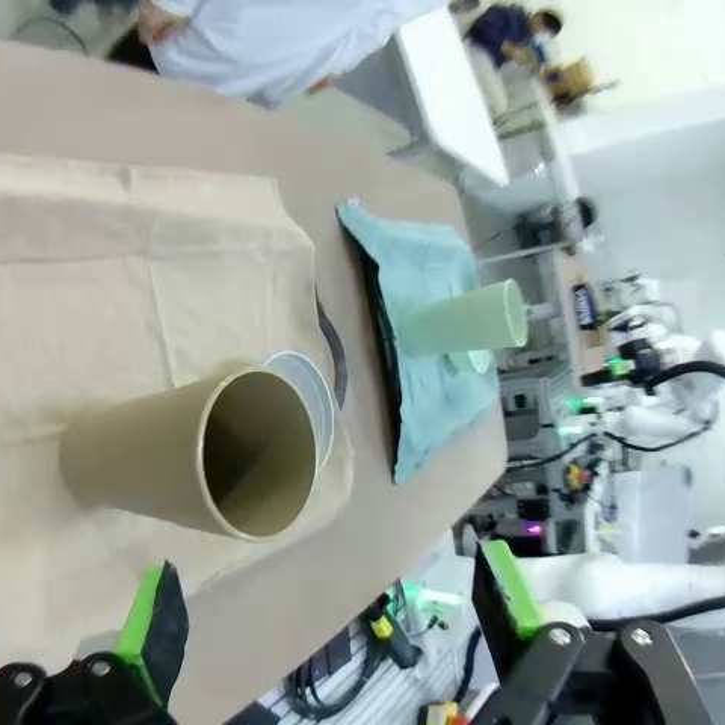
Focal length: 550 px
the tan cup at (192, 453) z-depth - 23 centimeters.
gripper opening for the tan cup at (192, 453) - 8 centimeters.
